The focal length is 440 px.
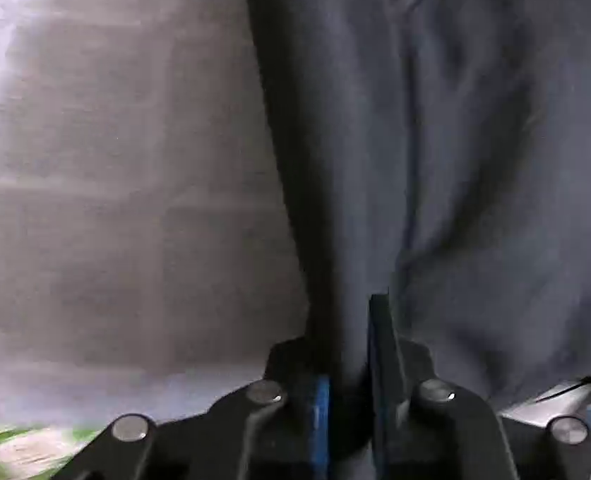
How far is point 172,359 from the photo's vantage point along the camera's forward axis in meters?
0.128

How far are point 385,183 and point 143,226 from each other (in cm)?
7.7

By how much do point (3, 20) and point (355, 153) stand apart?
135mm

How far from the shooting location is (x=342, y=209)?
0.377 ft

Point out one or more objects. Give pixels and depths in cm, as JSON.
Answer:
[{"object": "black coat", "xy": [508, 70], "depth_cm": 14.8}, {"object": "white checked bedsheet", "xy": [85, 106], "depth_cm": 12.4}]

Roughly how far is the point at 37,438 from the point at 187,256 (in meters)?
0.083

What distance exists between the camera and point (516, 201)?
0.144 meters

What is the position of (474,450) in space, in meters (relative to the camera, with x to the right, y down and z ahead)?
(0.028, 0.035, 0.061)

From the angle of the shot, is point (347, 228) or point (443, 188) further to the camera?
point (443, 188)

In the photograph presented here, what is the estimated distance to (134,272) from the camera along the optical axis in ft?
0.416

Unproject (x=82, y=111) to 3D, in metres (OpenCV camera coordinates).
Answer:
(-0.070, -0.039, 0.124)

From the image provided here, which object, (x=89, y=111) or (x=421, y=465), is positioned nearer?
(x=421, y=465)

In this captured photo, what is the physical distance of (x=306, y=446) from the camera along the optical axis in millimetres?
74

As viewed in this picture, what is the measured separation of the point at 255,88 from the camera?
14.0 cm

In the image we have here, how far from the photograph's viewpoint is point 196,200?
0.133m

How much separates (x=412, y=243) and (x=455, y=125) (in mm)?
46

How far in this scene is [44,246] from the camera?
11.9 cm

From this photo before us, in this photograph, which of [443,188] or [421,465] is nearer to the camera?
[421,465]
